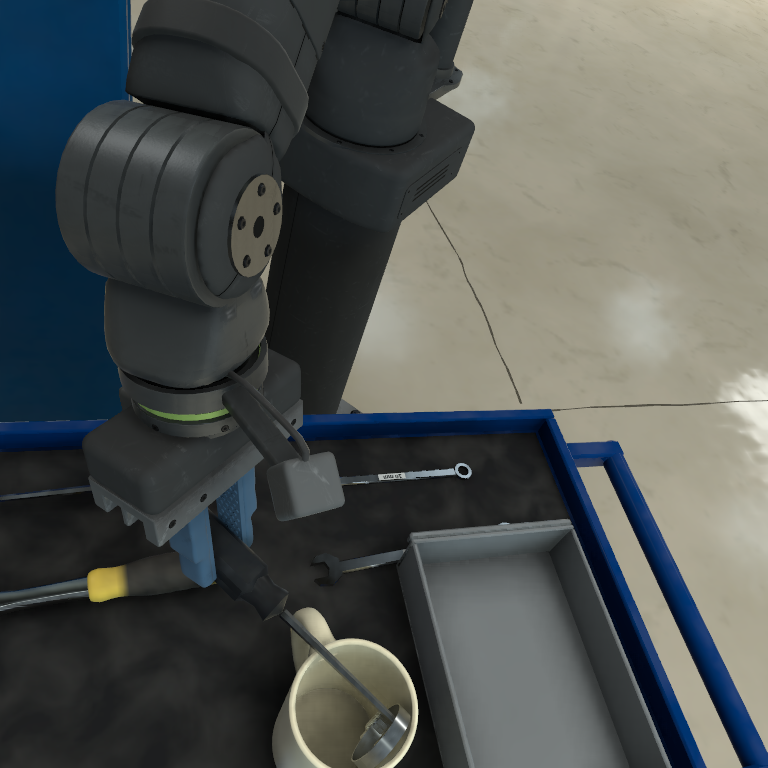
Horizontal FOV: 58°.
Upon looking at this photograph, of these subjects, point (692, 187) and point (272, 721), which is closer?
point (272, 721)

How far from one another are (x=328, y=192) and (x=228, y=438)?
1.795ft

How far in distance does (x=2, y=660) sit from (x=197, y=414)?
0.285m

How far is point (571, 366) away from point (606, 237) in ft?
2.306

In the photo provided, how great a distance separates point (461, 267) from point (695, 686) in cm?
125.3

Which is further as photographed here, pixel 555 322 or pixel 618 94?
pixel 618 94

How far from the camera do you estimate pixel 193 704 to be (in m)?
0.476

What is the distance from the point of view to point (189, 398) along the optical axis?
0.995 feet

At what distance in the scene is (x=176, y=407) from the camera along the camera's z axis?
0.306 m

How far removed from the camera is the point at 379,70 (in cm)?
74.2

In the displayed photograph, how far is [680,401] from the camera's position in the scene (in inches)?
77.12

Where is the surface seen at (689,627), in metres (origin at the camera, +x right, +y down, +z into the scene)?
(0.283, 0.226, 0.637)

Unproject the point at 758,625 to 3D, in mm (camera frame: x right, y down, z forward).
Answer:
(843, 544, 1549)

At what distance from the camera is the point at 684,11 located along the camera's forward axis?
424.9 cm

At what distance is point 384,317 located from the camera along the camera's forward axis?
1.866 metres

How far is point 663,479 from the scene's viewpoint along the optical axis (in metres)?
1.754

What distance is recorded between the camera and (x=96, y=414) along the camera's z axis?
4.422 ft

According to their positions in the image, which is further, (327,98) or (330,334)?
(330,334)

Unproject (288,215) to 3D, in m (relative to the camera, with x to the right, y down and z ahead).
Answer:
(-0.128, -0.226, 0.924)

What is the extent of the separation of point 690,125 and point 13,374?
3.097m

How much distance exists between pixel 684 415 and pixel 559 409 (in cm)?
39.4

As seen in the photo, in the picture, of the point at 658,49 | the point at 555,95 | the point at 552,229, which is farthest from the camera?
the point at 658,49

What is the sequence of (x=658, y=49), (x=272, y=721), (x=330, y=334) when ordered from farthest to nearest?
1. (x=658, y=49)
2. (x=330, y=334)
3. (x=272, y=721)
